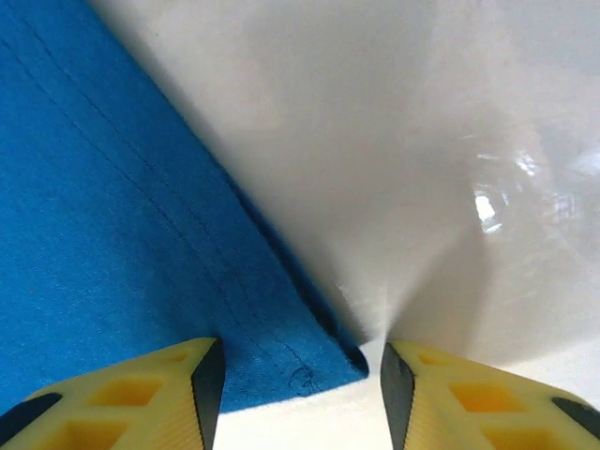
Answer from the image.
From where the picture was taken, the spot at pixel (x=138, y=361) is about 7.6 cm away.
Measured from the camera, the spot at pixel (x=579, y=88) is 6.1 cm away.
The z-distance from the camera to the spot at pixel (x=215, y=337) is 9.1 cm.
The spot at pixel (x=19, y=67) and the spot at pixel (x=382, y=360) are 10.1 cm apart.
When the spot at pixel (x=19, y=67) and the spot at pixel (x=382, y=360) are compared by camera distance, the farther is the spot at pixel (x=382, y=360).
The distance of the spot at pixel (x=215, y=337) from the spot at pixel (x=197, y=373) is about 1.6 cm.
